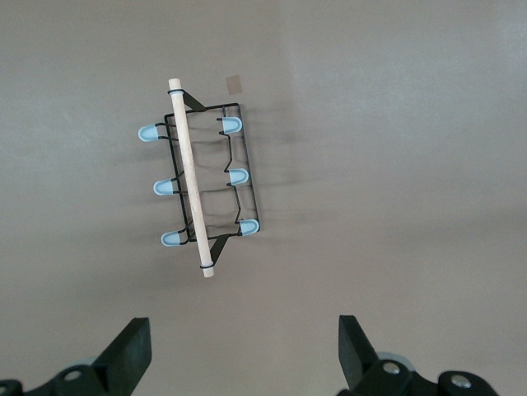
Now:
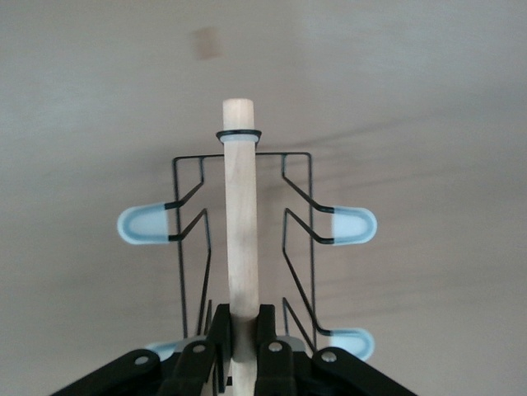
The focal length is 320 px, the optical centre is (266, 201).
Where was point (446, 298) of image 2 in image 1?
[389, 262]
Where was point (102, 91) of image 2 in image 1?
[164, 108]
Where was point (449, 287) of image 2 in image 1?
[390, 254]
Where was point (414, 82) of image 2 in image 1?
[361, 114]
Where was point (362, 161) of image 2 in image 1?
[330, 161]
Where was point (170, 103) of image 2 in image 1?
[208, 118]
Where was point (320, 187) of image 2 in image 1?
[303, 178]
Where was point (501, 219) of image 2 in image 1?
[420, 204]
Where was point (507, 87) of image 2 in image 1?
[415, 119]
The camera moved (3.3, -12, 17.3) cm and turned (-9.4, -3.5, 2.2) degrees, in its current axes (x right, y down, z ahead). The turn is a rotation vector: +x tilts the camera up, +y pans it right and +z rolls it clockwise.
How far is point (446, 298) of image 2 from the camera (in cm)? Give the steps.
Match in image 1: (389, 262)
Lens distortion: small
Corrected for the turn = (389, 262) rotated by (9.4, 3.5, -2.2) degrees = (411, 204)
Disparity in y = 204 - 298 = -94 px
Pixels from centre = 204 - 201 = 3 px
Depth = (focal length * move down - pixels from centre * move ahead) / disparity = (320 * (-12) - 3 * 17.3) / (-94) = (-3840 - 51.9) / (-94) = -3891.9 / (-94) = 41.4 cm
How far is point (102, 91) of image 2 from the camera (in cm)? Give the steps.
Match in image 1: (164, 108)
Lens distortion: small
Corrected for the turn = (164, 108) rotated by (9.4, 3.5, -2.2) degrees = (175, 54)
Disparity in x = 175 - 102 = 73 px
Pixels from centre = 175 - 266 = -91 px
Depth = (focal length * move right - pixels from centre * move ahead) / disparity = (320 * 3.3 - (-91) * 17.3) / 73 = (1056 - (-1574.3)) / 73 = 2630.3 / 73 = 36.0 cm
